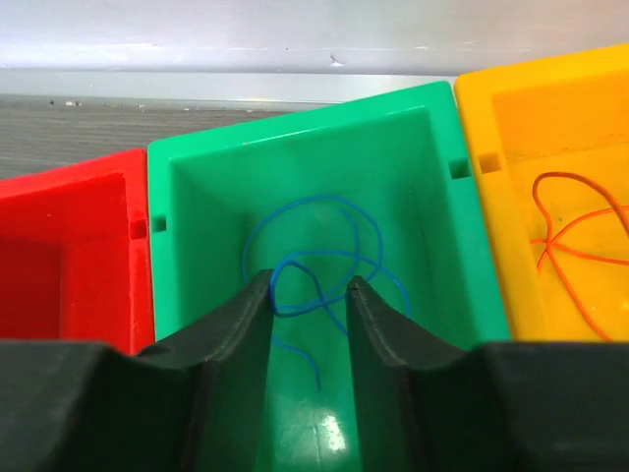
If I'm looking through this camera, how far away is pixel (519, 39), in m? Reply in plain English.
Around 0.204 metres.
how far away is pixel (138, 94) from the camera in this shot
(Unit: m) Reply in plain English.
0.270 metres or so.
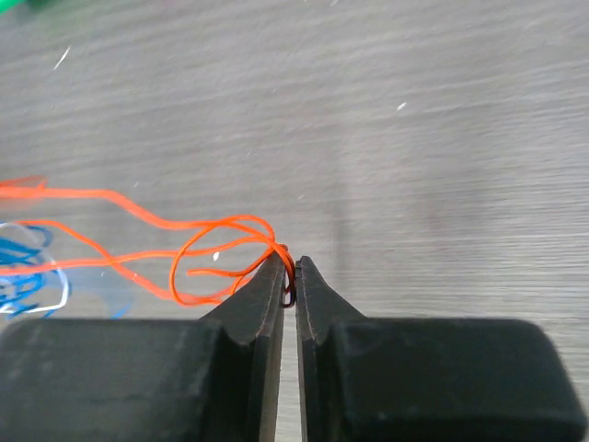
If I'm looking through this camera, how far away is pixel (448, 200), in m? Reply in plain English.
Around 0.229 metres.
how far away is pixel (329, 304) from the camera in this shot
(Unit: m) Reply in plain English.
0.093 metres or so.
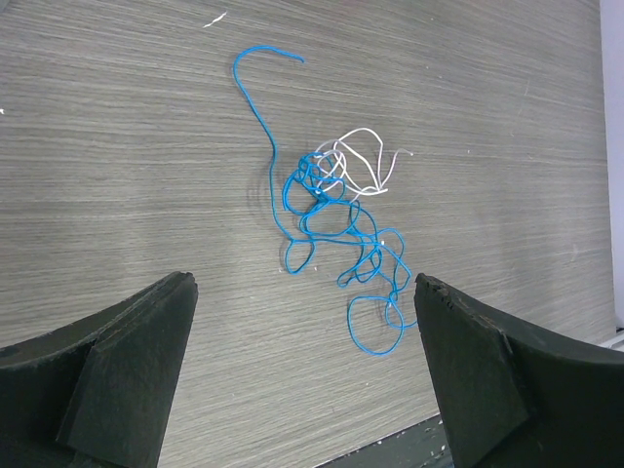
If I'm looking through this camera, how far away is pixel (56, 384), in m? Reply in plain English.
Around 0.067 metres.
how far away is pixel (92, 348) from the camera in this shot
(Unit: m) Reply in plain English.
0.078 metres or so.
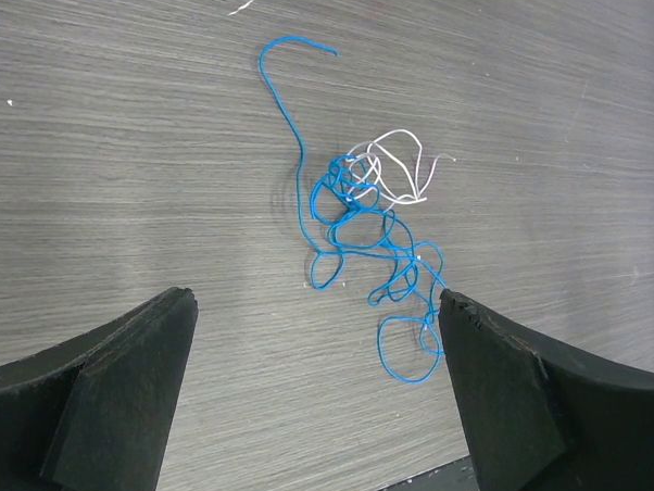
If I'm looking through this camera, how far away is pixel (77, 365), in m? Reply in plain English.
Around 0.080 metres.
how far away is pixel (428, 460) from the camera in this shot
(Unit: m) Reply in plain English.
0.376 metres or so.
